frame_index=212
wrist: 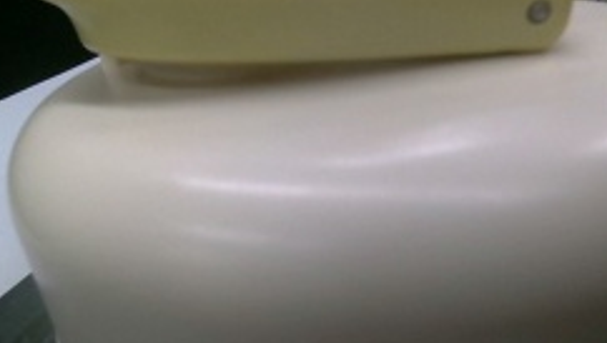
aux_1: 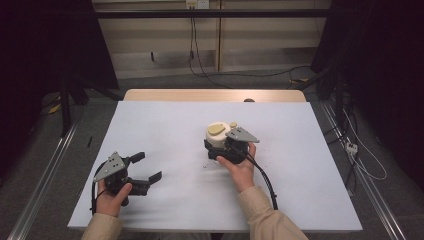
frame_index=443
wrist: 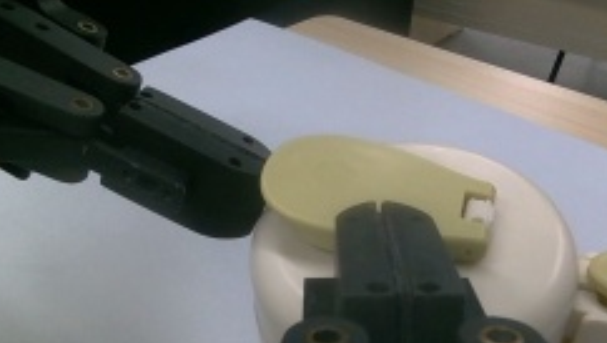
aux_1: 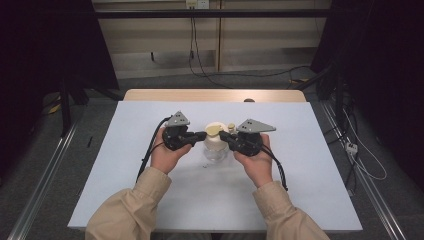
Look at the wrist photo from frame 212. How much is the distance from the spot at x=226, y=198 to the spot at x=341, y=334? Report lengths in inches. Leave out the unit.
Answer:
0.6
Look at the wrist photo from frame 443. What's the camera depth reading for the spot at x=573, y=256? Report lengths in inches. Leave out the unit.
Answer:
4.6
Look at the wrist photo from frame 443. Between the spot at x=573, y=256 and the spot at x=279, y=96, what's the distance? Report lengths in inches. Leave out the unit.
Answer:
13.4
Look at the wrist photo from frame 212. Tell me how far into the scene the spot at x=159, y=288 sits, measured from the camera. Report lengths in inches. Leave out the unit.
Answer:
1.8
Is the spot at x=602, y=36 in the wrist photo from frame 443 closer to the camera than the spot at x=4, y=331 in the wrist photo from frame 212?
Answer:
no
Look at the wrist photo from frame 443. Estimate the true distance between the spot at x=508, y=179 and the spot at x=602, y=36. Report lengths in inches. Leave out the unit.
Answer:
57.6
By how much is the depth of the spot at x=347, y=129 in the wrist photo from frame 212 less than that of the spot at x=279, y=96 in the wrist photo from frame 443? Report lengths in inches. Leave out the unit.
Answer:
15.2
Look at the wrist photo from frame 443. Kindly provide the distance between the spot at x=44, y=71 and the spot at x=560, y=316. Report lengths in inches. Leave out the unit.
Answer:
5.4
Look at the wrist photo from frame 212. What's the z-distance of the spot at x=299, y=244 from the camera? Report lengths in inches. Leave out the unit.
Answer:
1.7
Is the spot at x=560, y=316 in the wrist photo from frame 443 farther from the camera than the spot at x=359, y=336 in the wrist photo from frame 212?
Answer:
yes
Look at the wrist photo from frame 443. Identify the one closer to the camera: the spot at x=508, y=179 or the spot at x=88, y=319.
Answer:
spot at x=508, y=179
